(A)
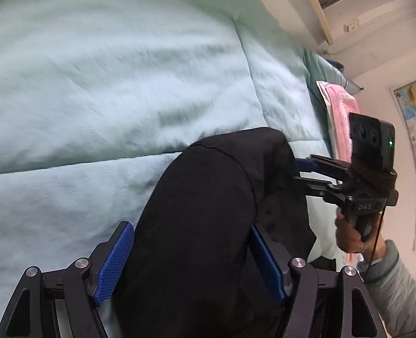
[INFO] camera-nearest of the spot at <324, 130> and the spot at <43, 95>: The spot at <43, 95>
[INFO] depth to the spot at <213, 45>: 19 cm
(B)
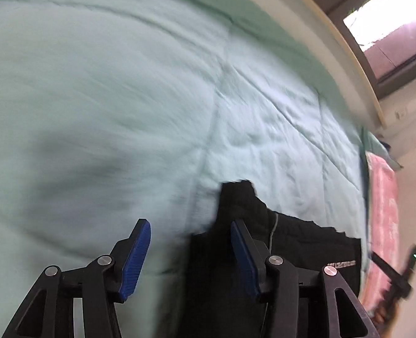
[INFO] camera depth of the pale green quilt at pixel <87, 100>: 16 cm
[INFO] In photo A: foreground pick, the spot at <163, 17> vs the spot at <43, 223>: The spot at <43, 223>
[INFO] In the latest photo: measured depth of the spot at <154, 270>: 15 cm
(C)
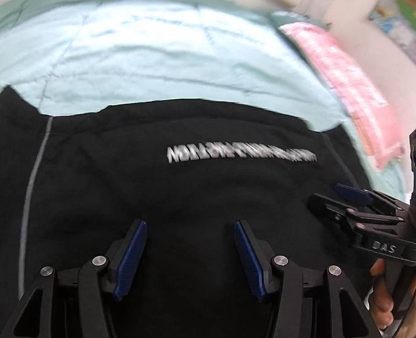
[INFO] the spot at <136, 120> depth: 16 cm
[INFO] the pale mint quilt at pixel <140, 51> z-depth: 30 cm
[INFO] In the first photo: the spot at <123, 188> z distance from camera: 10 cm
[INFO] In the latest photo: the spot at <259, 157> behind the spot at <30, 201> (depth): 8 cm
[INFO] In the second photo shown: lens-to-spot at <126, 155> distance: 17 cm
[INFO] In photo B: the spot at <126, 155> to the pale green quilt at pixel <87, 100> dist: 7 cm
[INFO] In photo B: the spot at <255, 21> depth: 36 cm
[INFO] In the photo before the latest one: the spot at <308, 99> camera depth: 45 cm
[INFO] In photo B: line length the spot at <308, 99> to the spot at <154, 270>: 53 cm
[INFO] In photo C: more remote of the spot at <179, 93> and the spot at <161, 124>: The spot at <179, 93>
